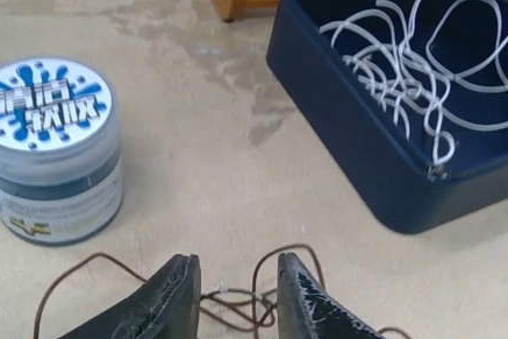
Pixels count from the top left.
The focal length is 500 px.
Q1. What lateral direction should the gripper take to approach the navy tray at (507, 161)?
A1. right

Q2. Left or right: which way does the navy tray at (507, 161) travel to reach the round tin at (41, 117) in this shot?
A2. left

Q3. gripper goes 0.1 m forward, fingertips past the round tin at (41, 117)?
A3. yes

